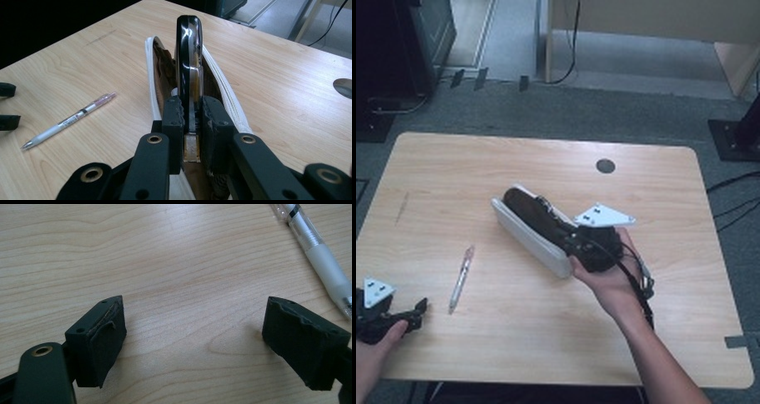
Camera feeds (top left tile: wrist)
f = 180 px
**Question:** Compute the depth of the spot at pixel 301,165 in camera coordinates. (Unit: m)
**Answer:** 0.221 meters

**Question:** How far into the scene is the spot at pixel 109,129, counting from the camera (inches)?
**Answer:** 10.5 inches

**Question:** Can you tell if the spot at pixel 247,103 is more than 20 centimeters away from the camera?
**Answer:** Yes

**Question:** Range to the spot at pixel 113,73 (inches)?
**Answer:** 13.6 inches

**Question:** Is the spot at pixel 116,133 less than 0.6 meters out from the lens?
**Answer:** Yes

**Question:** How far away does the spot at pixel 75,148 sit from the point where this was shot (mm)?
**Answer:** 250 millimeters

